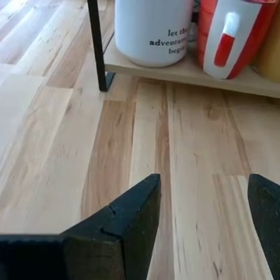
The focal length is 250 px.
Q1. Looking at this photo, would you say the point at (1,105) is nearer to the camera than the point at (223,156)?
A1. no

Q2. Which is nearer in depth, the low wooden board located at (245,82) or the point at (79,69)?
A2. the low wooden board located at (245,82)

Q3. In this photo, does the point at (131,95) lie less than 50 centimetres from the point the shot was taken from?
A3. yes

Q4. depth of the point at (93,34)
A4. about 31.6 centimetres

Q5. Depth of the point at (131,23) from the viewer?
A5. about 31.4 centimetres

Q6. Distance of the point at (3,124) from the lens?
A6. about 32.1 centimetres

